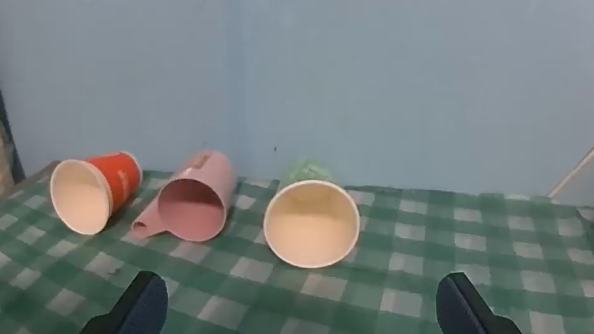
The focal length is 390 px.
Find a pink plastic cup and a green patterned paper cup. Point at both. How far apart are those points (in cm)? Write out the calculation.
Pink plastic cup: at (190, 206), depth ≈ 41.8 cm
Green patterned paper cup: at (312, 220), depth ≈ 39.5 cm
Gap across the image ≈ 13.5 cm
Depth gap = 41.8 - 39.5 = 2.3 cm
Straight-line distance = sqrt(gap across the image^2 + depth gap^2) = sqrt(13.5^2 + 2.3^2) = 13.7 cm
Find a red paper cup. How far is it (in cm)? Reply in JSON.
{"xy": [82, 208], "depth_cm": 41.1}
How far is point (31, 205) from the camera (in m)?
0.447
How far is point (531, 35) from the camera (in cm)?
38.1
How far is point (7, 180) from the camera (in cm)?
56.4
